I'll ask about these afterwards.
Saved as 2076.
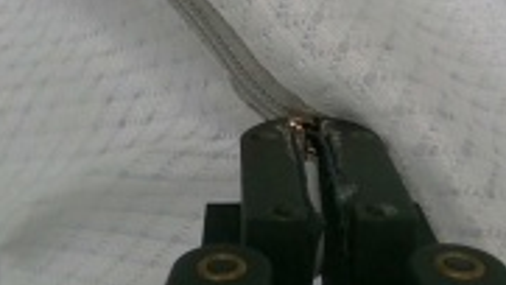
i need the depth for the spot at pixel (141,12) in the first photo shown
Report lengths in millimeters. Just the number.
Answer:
140
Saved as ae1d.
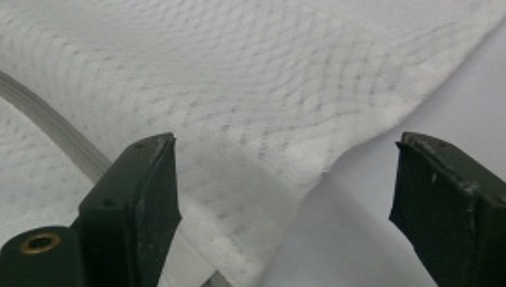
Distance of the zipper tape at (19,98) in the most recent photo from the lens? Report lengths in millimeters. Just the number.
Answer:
175
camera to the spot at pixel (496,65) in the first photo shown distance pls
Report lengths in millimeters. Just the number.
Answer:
129
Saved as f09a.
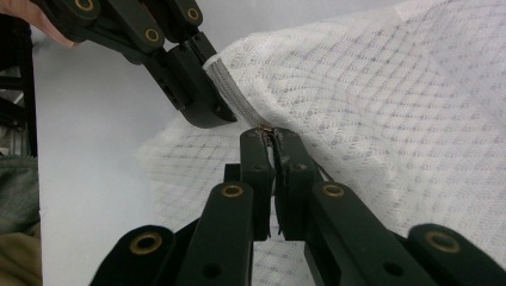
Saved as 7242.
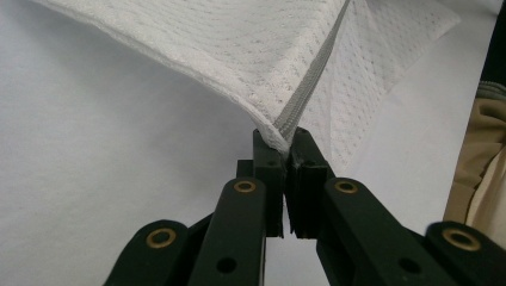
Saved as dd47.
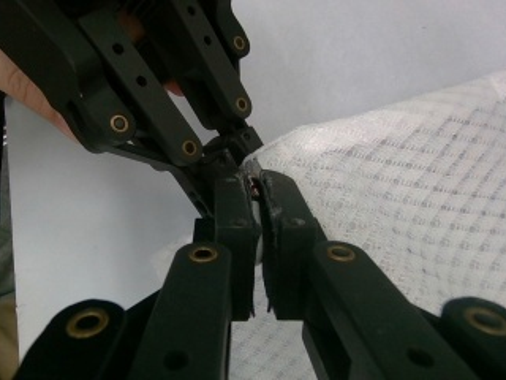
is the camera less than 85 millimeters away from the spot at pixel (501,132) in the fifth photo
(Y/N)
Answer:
N
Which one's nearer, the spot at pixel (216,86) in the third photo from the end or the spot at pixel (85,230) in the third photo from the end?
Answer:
spot at pixel (216,86) in the third photo from the end
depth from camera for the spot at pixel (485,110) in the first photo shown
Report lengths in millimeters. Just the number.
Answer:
125
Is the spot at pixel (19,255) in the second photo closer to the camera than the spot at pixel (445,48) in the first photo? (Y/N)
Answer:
Y
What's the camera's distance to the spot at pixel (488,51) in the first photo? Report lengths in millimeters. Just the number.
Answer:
131
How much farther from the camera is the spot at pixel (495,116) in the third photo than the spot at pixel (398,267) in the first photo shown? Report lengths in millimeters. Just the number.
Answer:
43
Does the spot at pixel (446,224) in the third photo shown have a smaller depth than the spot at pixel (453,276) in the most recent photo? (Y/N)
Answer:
Y
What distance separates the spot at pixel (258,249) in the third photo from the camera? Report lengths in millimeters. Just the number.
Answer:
125
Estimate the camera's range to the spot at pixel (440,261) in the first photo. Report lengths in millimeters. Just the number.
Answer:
71
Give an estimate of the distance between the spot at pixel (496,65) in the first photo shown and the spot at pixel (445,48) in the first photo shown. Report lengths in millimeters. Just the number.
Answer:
12
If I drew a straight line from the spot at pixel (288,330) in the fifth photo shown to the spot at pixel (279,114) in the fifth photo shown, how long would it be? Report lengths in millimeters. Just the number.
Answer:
105
